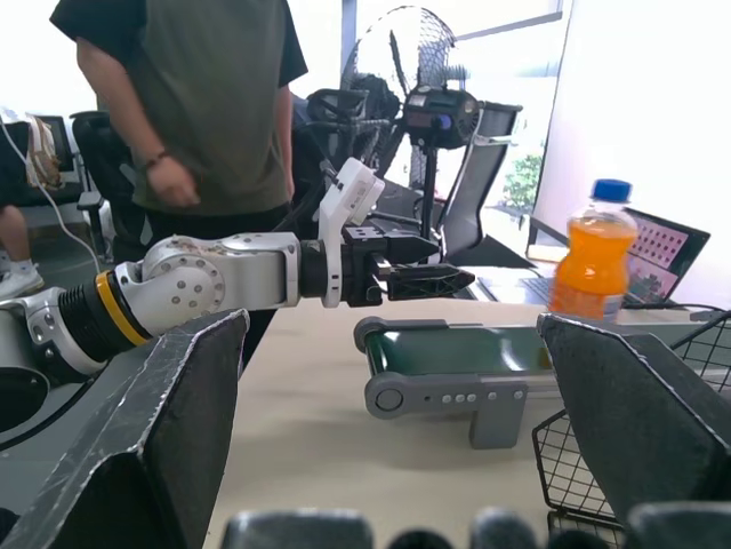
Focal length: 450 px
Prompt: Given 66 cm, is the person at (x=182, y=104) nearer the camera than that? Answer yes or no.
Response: no

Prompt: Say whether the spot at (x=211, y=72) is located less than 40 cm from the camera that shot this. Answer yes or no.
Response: no

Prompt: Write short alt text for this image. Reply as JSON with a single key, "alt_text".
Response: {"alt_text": "A robot arm reaching over a table with a small green conveyor belt, seen between two dark gripper fingers"}

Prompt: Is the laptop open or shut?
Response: Open

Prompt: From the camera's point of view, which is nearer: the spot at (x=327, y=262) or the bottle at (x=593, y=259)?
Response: the spot at (x=327, y=262)

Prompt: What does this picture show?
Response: A silver and black robot arm extends over a table holding a small conveyor belt, a bottle of orange drink and a laptop, with a person standing behind it in an office-like room.

